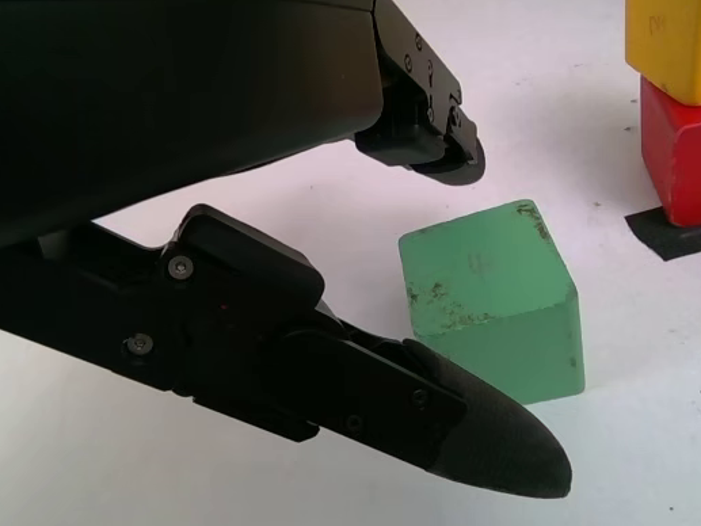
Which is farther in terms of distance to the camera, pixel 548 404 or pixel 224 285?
pixel 548 404

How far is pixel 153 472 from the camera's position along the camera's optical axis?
0.223 meters

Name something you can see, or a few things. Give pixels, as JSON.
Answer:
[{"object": "green block", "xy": [495, 300]}]

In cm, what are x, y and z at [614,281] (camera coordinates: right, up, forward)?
(10.8, -0.7, 21.9)

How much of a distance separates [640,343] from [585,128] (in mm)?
127

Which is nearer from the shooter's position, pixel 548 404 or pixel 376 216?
pixel 548 404

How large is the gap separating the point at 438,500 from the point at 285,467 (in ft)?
0.196

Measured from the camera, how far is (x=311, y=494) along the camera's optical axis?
20.0 centimetres

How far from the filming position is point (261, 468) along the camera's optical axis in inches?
8.31

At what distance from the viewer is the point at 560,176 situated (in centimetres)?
26.0

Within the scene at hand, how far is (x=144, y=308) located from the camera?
0.078 meters

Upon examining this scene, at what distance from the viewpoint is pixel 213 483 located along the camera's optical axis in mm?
213

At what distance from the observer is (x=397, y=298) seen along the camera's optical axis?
24.3 cm

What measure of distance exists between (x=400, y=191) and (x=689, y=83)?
140 mm

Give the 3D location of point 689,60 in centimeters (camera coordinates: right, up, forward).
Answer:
(11.0, 6.6, 17.1)

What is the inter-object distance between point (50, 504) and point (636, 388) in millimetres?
239

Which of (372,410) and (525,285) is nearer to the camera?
(372,410)

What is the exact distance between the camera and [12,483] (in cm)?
24.0
